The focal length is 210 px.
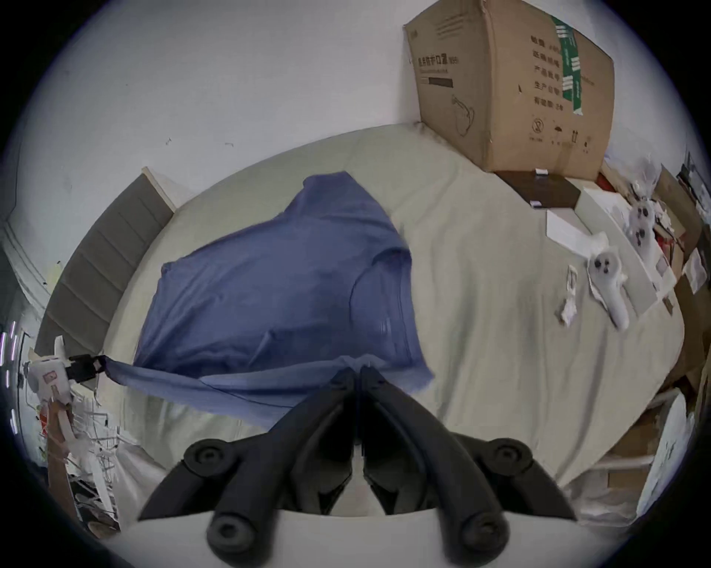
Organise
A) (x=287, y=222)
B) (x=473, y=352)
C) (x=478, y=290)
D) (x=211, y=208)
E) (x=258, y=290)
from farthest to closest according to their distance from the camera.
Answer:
(x=211, y=208)
(x=287, y=222)
(x=258, y=290)
(x=478, y=290)
(x=473, y=352)

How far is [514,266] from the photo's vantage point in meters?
0.250

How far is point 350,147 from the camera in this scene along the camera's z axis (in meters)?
0.651

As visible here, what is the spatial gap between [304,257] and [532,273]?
0.362 metres

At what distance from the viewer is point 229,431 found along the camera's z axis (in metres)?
0.202

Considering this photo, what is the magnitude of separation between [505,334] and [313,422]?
24.0cm

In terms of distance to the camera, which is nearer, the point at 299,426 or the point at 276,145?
the point at 299,426

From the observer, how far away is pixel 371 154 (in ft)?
1.848

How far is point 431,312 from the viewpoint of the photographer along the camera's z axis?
24.5 cm

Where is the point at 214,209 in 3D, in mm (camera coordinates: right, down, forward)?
(-526, -280, 644)

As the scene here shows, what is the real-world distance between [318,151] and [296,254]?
0.576m

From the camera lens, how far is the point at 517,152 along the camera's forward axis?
13.72 inches

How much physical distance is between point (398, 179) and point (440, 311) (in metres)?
0.334

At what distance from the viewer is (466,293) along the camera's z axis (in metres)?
0.247

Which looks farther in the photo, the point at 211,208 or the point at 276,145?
the point at 276,145

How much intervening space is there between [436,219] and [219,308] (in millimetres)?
415

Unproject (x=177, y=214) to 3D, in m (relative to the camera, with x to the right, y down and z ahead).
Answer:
(-0.997, -0.395, 0.861)

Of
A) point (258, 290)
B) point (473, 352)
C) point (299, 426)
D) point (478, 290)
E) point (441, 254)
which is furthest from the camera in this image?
point (258, 290)

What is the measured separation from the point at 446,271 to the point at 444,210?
141 mm

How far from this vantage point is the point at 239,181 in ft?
2.491

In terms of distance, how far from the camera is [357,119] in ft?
2.518

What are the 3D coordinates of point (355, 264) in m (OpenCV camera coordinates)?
(0.000, -0.029, 0.310)
